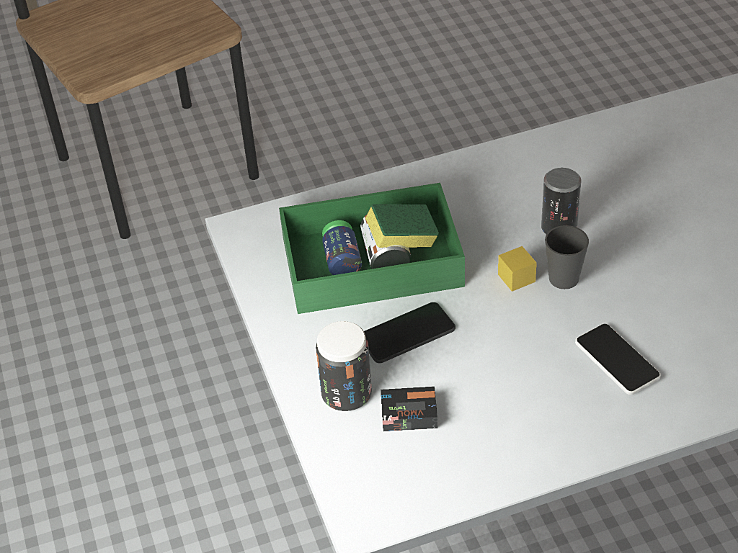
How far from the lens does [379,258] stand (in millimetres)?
2315

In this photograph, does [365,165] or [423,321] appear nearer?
[423,321]

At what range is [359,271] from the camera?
7.777ft

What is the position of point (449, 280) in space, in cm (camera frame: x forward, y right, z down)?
(231.5, 14.1, 0.7)

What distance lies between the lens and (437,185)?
2415mm

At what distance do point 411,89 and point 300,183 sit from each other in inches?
19.25

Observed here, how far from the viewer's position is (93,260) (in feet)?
10.826

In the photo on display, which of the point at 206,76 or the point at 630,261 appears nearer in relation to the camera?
the point at 630,261

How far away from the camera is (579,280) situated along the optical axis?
233.0 centimetres

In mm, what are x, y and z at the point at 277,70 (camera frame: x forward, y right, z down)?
(3820, -265, -597)

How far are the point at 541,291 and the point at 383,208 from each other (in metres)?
0.315

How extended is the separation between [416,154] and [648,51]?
80.1 centimetres

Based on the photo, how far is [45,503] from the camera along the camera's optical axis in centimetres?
278.4

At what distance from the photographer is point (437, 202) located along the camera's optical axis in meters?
2.445

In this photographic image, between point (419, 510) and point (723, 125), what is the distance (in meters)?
1.091

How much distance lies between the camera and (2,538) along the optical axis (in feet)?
8.949

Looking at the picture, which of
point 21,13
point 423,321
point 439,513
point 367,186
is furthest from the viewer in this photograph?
point 21,13

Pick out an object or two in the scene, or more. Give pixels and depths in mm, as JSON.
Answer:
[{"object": "phone", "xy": [408, 332], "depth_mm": 2253}, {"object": "can", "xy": [560, 199], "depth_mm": 2333}]
